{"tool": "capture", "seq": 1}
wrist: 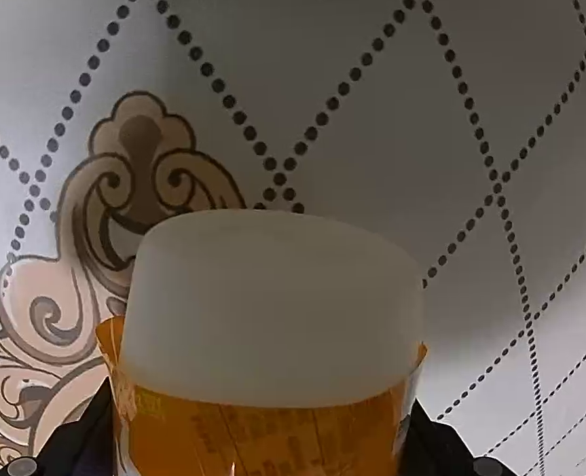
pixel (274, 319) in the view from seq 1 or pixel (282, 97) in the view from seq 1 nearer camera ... pixel (274, 319) in the view from seq 1
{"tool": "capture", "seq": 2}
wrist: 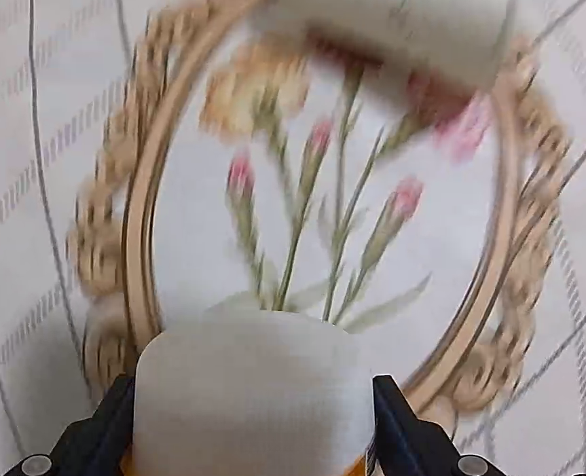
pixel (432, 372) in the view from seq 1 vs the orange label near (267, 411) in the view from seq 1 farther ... pixel (432, 372) in the view from seq 1
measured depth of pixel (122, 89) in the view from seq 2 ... 15.0 cm
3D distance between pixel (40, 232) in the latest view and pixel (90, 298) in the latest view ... 3.6 cm
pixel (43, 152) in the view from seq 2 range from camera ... 14.9 cm
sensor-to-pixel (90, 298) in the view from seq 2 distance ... 14.1 cm
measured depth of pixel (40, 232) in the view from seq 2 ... 14.5 cm
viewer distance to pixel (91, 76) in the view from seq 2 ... 15.2 cm
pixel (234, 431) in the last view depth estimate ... 8.1 cm
